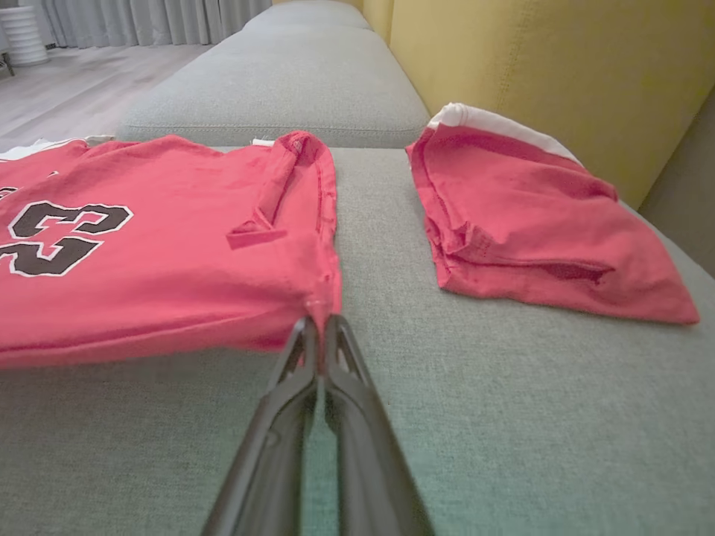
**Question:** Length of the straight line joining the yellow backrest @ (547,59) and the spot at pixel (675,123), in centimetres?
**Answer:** Roughly 21.0 centimetres.

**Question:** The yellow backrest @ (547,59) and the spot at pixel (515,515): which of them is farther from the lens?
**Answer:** Looks like the yellow backrest @ (547,59).

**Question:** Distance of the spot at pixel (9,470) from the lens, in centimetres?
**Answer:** I'd say 12.4 centimetres.

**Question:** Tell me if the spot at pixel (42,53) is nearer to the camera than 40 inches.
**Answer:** no

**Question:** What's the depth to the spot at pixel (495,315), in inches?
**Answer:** Roughly 8.5 inches.

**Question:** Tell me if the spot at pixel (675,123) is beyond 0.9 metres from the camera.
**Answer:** no

